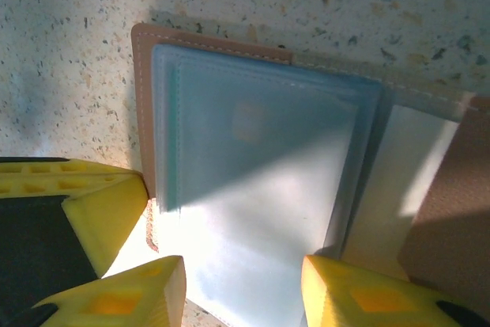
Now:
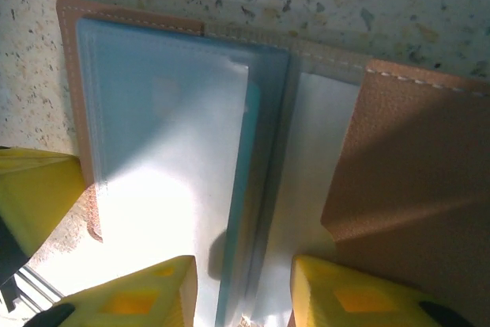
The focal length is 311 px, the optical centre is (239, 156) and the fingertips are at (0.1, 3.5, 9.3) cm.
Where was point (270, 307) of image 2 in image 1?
out of view
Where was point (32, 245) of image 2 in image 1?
[103, 267]
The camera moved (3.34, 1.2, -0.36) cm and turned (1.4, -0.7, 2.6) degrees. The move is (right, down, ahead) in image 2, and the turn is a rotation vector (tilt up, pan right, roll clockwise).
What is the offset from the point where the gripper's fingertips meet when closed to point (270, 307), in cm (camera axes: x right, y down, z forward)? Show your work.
Match in image 1: out of view, so can't triangulate
Depth ≈ 10.3 cm
Right of the camera = (x - centre x) × depth / focal length = (270 - 239) × 10.3 / 311 = 1.0 cm
Down from the camera = (y - centre y) × depth / focal length = (307 - 156) × 10.3 / 311 = 5.0 cm
From the fingertips = (right, down, depth) - fingertips = (1.0, 5.0, 10.3) - (0.1, 3.5, 9.3) = (0.9, 1.5, 1.0) cm
Between the fingers? no
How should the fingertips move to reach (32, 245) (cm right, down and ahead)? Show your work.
Match in image 1: (103, 267)
Lens distortion: small
Corrected for the turn = (103, 267) rotated by (-1.4, 0.7, -2.6) degrees = (112, 281)
Disparity in x = 112 - 32 = 80 px
Pixels from centre = 112 - 239 = -127 px
Depth = (focal length × move right - pixels from centre × move ahead) / disparity = (311 × 3.34 - (-127) × (-0.36)) / 80 = (1038.74 - 45.72) / 80 = 993.02 / 80 = 12.4 cm
Right of the camera ≈ -8.4 cm
Down from the camera ≈ 3.6 cm
From the fingertips = (right, down, depth) - fingertips = (-8.4, 3.6, 12.4) - (0.1, 3.5, 9.3) = (-8.5, 0.1, 3.1) cm
Between the fingers? no
